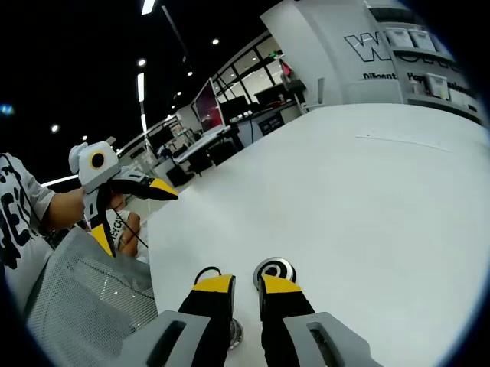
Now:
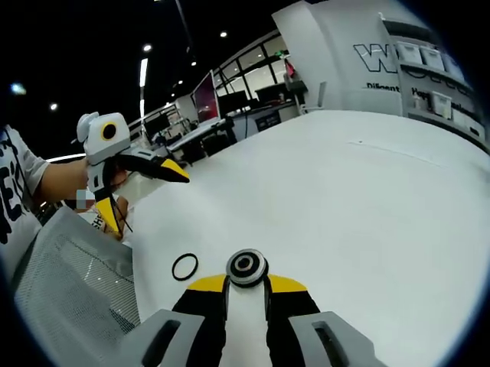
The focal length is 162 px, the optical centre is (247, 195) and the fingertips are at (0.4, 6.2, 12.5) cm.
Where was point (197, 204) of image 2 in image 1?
[210, 214]
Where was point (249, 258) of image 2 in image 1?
[274, 266]
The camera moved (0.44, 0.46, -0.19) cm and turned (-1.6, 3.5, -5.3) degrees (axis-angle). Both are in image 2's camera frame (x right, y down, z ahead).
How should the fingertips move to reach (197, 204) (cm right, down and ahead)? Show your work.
Same point in image 1: (210, 214)
Lens distortion: small
With the camera's turn undone = (210, 214) rotated by (1.6, -3.5, 5.3) degrees = (198, 206)
Disparity in y = 206 − 204 = 2 px, too small to triangulate
Depth by eye ≈ 33.1 cm
Right of the camera ≈ -10.5 cm
Down from the camera ≈ 2.0 cm
Offset = (right, down, depth) − fingertips = (-10.5, 2.0, 33.1) − (0.4, 6.2, 12.5) = (-10.9, -4.2, 20.6) cm
If I closed now, would that point be between the fingertips? no
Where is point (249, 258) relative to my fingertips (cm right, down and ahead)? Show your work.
Same point in image 1: (274, 266)
Lens distortion: small
With the camera's turn undone = (274, 266) rotated by (1.6, -3.5, 5.3) degrees = (257, 262)
Disparity in x = 257 − 249 = 8 px, too small to triangulate
Depth by eye ≈ 15.8 cm
Right of the camera ≈ 0.3 cm
Down from the camera ≈ 6.5 cm
Offset = (right, down, depth) − fingertips = (0.3, 6.5, 15.8) − (0.4, 6.2, 12.5) = (-0.1, 0.3, 3.3) cm
If I closed now, would that point be between the fingertips? no
